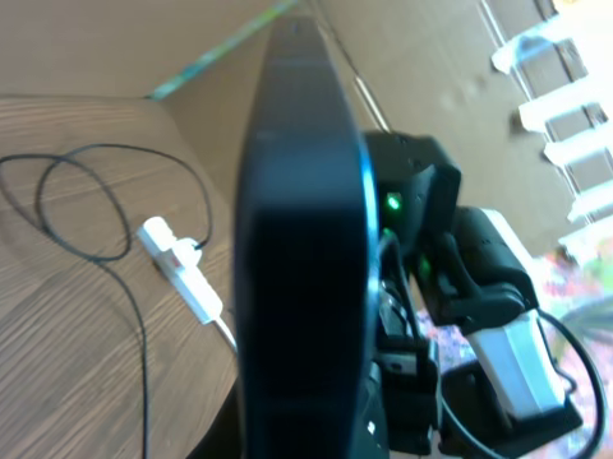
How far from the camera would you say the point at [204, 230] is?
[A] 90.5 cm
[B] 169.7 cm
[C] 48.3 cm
A
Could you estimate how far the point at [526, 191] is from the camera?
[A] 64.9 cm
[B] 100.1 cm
B
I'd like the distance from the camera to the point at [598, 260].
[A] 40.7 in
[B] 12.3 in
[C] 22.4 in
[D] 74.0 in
A
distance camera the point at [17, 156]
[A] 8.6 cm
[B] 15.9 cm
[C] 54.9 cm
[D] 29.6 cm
C
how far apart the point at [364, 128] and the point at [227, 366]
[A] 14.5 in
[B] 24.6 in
B
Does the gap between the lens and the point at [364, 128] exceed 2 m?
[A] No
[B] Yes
A
